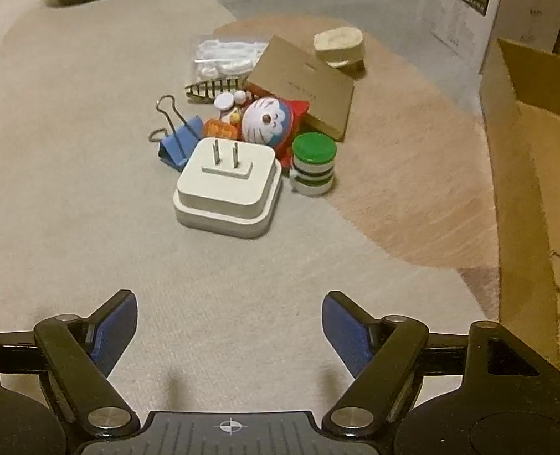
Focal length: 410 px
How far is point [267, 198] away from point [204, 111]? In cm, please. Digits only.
12.6
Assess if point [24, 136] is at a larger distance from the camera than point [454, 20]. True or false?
false
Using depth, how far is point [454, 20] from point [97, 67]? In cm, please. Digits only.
40.5
